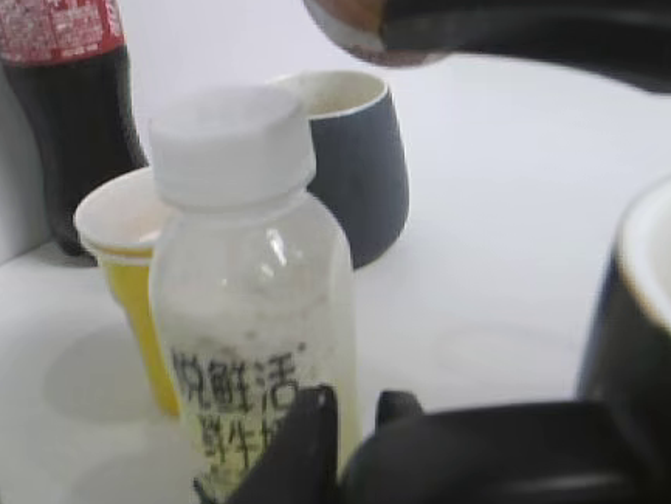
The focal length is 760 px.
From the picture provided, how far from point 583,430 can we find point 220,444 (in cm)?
14.7

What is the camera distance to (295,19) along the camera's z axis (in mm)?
592

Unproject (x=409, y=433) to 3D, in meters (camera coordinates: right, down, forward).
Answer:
(0.007, 0.018, 0.076)

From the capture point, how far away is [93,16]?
377 mm

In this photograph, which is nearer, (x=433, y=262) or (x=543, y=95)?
(x=433, y=262)

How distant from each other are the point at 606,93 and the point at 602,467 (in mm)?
568

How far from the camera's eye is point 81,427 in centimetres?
30.7

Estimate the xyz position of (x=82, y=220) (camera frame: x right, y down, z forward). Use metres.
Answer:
(-0.094, -0.012, 0.284)

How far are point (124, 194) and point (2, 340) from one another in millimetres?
117

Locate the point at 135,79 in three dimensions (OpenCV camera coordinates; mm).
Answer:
(-126, -109, 482)

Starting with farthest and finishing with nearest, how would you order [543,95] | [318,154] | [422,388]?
[543,95] → [318,154] → [422,388]

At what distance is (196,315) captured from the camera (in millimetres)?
189

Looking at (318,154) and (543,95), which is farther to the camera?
(543,95)

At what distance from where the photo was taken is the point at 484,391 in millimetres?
301

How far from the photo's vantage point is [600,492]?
0.226 ft

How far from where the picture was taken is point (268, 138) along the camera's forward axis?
17.7cm

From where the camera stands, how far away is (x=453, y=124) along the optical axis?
563 mm

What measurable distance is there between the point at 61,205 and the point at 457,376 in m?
0.24

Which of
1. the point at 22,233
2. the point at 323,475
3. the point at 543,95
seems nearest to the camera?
the point at 323,475

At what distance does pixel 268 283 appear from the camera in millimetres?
188

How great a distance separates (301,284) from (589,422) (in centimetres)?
12.2

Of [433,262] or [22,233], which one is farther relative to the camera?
[22,233]

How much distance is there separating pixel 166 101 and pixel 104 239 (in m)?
0.26
